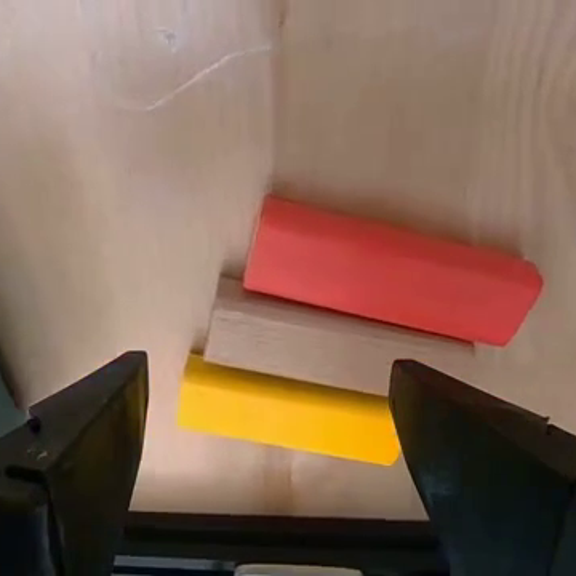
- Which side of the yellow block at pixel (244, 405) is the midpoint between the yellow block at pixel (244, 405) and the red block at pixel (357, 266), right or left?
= right
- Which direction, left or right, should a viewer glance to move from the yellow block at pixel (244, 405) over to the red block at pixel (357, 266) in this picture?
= right
